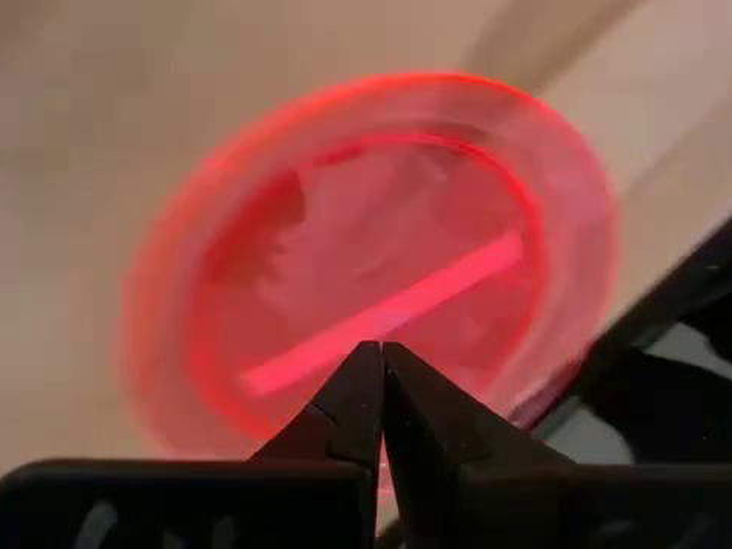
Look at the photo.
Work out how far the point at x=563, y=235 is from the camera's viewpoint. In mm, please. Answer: 173 mm
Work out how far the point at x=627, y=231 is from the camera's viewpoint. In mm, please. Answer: 183 mm
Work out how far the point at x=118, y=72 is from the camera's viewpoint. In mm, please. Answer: 104 mm
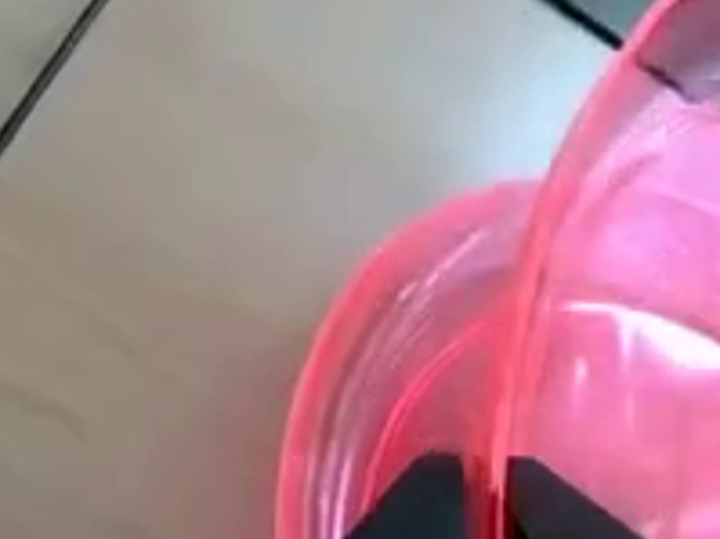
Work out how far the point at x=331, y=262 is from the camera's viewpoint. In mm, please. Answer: 189 mm
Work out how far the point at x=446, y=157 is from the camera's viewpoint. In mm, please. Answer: 214 mm
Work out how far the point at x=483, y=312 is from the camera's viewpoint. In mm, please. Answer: 171 mm
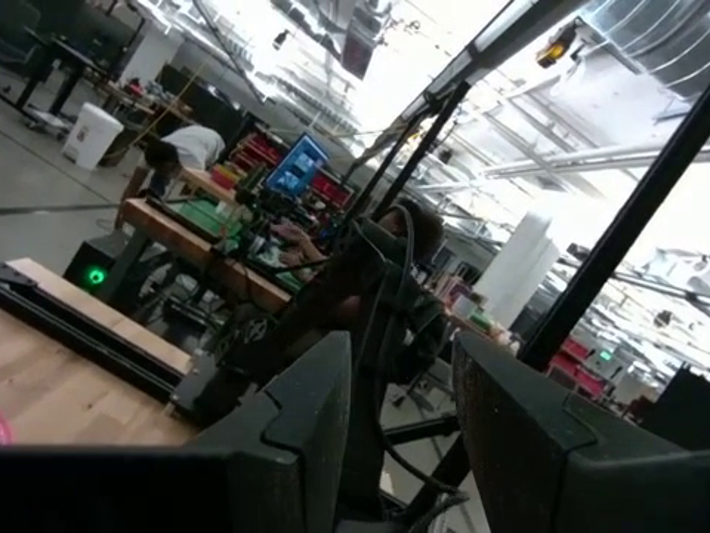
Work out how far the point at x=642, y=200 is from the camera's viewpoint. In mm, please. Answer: 693 mm
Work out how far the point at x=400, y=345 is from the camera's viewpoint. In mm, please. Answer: 463 mm
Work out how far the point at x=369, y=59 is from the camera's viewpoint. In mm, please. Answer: 5001 mm
